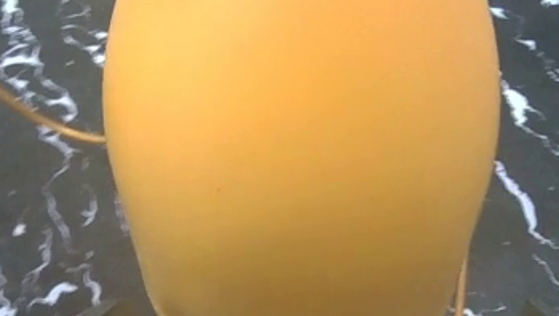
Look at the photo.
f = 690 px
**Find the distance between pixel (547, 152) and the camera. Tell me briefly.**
About 39.8 centimetres.

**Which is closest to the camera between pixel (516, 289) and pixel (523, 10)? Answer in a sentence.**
It looks like pixel (516, 289) is nearer.

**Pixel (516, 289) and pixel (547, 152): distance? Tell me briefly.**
Roughly 9.3 centimetres in a straight line.

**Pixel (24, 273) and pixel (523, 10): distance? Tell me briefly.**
Approximately 35.3 centimetres.

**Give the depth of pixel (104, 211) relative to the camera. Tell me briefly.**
39.5 centimetres.

